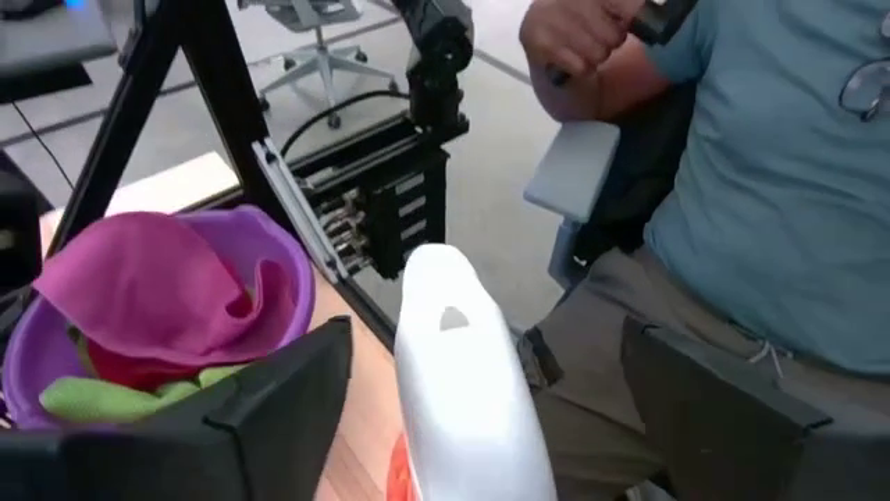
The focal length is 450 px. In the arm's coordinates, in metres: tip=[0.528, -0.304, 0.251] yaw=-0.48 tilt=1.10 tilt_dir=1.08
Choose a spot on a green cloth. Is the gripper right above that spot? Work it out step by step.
Green cloth: at (85, 401)
Going straight down, the gripper lands at: (490, 333)
Error right in the picture ≈ -0.195 m
Error up in the picture ≈ 0.039 m, ignoring height (the point only appears below the landing spot because of the viewpoint)
Picture right, in the arm's axes = (cos(yaw), sin(yaw)) = (cos(-0.48), sin(-0.48)) = (0.887, -0.462)
Picture up, in the arm's axes = (-sin(yaw), cos(yaw)) = (0.462, 0.887)
Move = error right × picture right + error up × picture up = -0.195 × (0.887, -0.462) + 0.039 × (0.462, 0.887) = (-0.155, 0.125) m
New position = tip + move = (0.528, -0.304) + (-0.155, 0.125) = (0.373, -0.179) m
Length of the move = √((-0.155)² + 0.125²) = 0.199 m
Lined up (within 0.02 m)? 0.199 ≥ 0.02, so no
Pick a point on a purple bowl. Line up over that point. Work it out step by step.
Purple bowl: at (242, 234)
Going straight down, the gripper lands at: (490, 333)
Error right in the picture ≈ -0.152 m
Error up in the picture ≈ 0.161 m
Picture right, in the arm's axes = (cos(yaw), sin(yaw)) = (cos(-0.48), sin(-0.48)) = (0.887, -0.462)
Picture up, in the arm's axes = (-sin(yaw), cos(yaw)) = (0.462, 0.887)
Move = error right × picture right + error up × picture up = -0.152 × (0.887, -0.462) + 0.161 × (0.462, 0.887) = (-0.060, 0.213) m
New position = tip + move = (0.528, -0.304) + (-0.060, 0.213) = (0.468, -0.091) m
Length of the move = √((-0.060)² + 0.213²) = 0.221 m
Lined up to begin with (within 0.02 m)? 0.221 ≥ 0.02, so no
